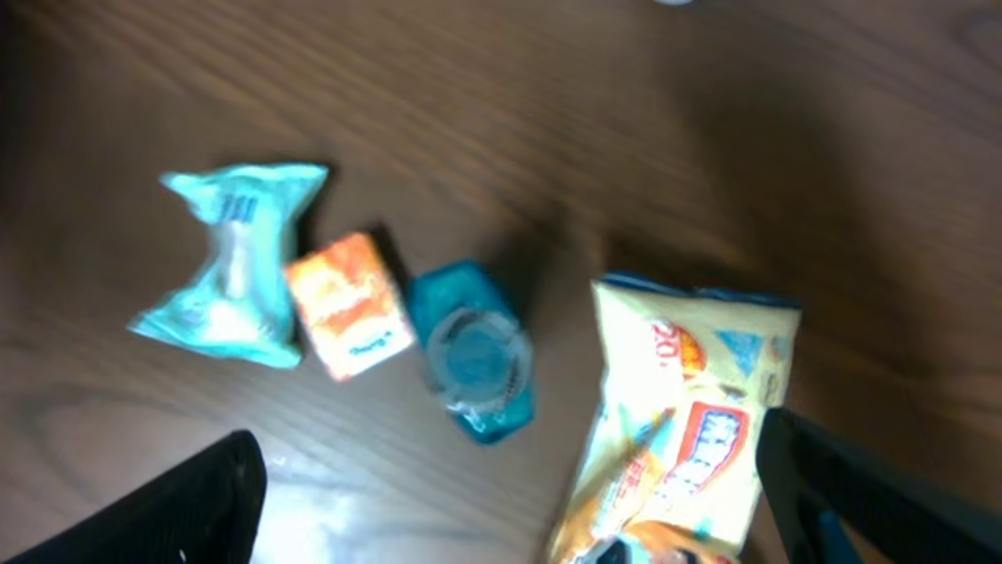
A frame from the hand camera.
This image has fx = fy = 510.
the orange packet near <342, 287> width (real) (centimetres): 5.6
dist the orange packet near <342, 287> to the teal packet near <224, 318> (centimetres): 6.4
